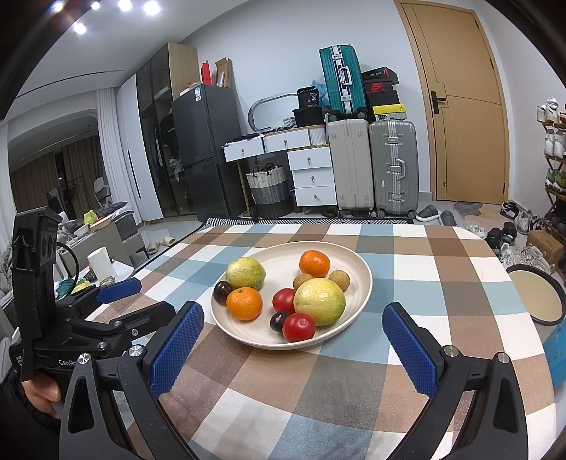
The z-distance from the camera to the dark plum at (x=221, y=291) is 0.266 meters.
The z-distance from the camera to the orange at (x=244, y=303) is 0.243 meters.
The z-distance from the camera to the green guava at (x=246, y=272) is 0.280 meters.
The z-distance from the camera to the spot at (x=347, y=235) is 0.437 meters.
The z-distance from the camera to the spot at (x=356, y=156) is 1.695 meters.
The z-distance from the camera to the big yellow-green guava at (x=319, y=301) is 0.208 meters.
